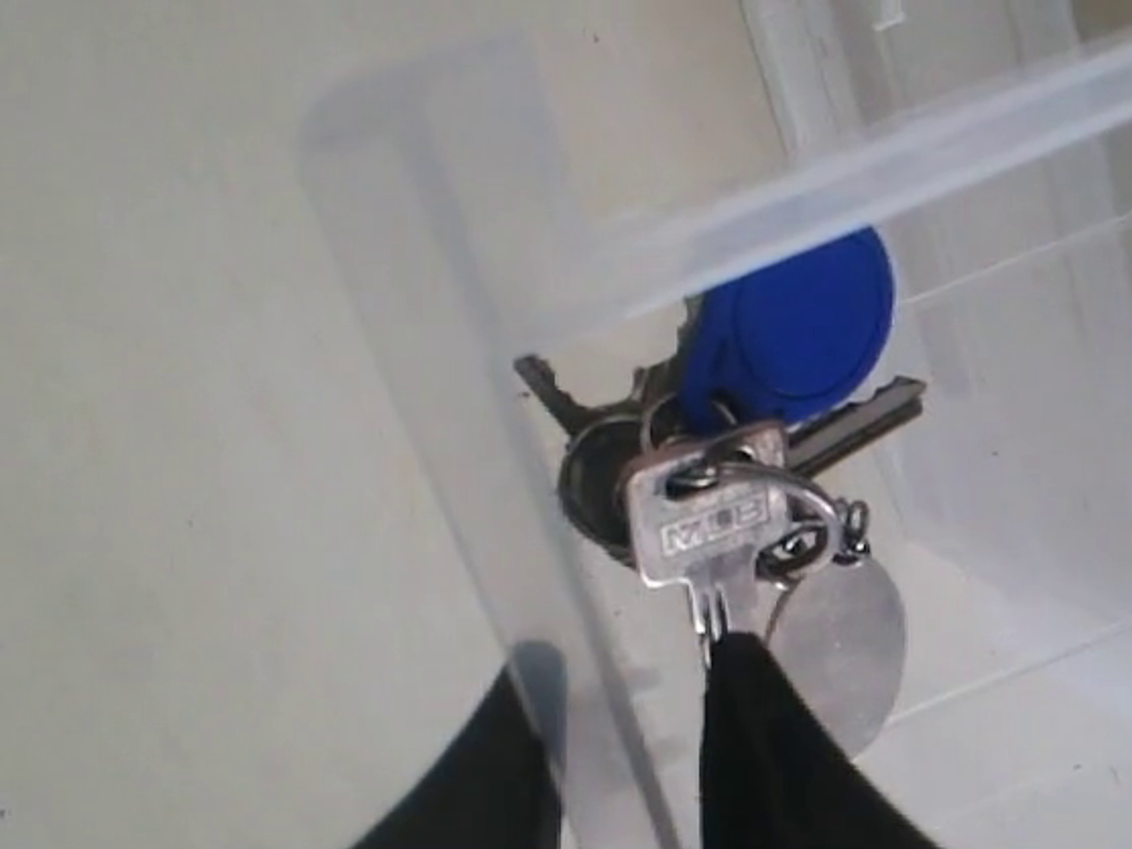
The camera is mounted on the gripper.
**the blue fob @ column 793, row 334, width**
Roughly 2.4 centimeters.

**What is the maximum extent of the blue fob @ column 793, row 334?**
Roughly 3.4 centimeters.

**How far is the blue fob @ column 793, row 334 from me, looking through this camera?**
Roughly 14.6 centimeters.

